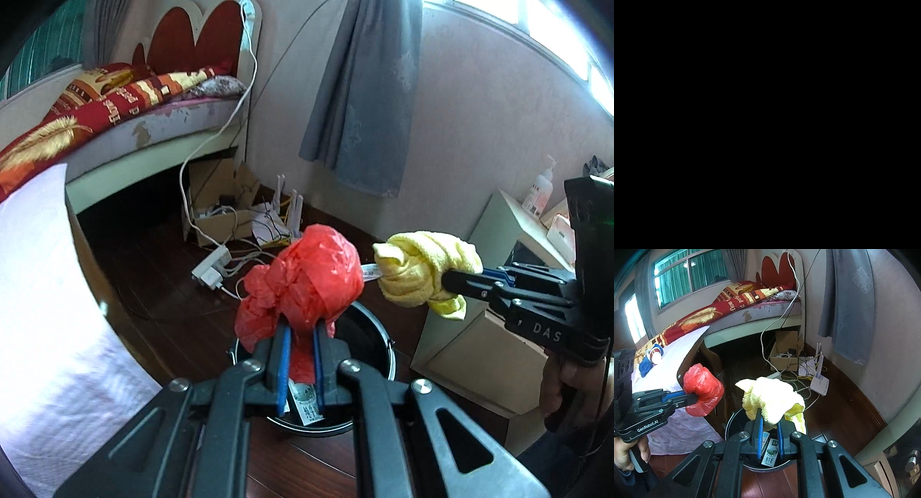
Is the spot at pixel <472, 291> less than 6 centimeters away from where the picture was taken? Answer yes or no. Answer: No
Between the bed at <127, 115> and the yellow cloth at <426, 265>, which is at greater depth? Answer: bed
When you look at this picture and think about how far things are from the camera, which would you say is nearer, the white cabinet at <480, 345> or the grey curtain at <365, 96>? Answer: white cabinet
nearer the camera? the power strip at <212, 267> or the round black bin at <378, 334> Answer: round black bin
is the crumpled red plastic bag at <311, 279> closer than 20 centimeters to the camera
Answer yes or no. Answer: Yes
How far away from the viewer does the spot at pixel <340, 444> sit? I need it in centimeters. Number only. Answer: 40
